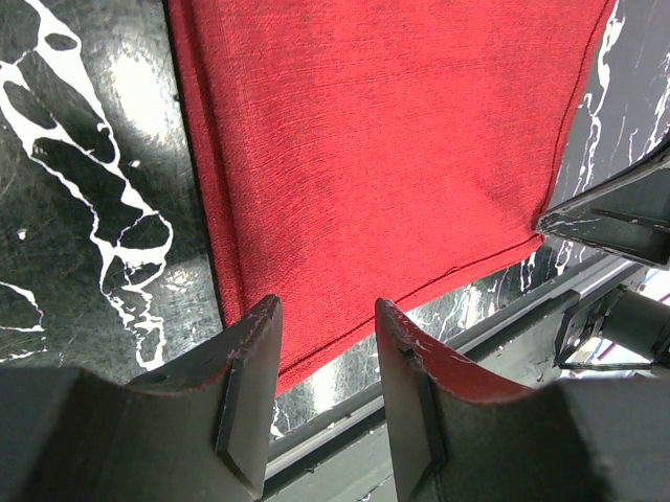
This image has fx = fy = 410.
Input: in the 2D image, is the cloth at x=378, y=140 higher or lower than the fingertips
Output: higher
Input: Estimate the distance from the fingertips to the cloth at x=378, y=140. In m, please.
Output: 0.083 metres
